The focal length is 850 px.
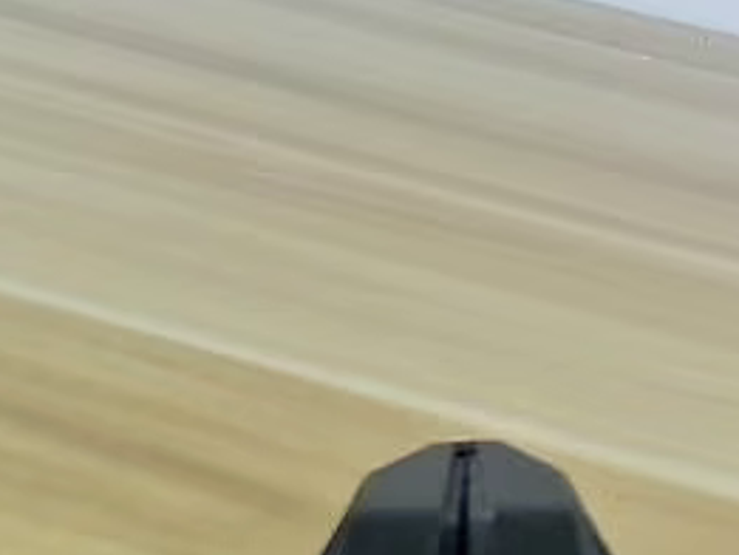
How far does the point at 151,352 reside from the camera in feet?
0.624

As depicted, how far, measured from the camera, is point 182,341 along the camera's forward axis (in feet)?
0.634

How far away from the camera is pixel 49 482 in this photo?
0.156 meters

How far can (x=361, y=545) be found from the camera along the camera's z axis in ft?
0.233

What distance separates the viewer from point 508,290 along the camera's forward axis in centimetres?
23.4

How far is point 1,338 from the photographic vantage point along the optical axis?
0.191m

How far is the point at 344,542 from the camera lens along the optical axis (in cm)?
7.3

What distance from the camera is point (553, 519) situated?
0.236 ft

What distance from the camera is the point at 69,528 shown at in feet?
0.483
